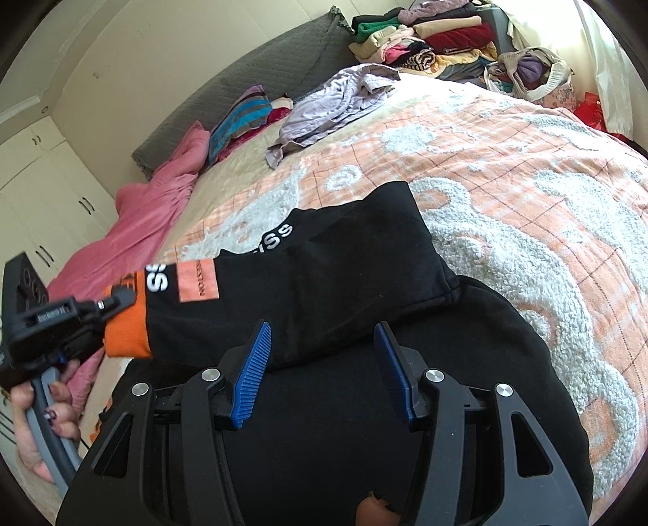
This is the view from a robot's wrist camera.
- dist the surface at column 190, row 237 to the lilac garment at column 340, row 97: 23 inches.
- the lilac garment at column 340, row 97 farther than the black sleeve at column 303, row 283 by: 15 inches.
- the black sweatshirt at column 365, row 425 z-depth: 5 inches.
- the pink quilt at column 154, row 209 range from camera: 36 inches.
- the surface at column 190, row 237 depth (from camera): 21 inches.
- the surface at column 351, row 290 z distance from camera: 8 inches.
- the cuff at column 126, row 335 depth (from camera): 7 inches.
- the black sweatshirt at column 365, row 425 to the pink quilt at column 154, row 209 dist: 46 inches.
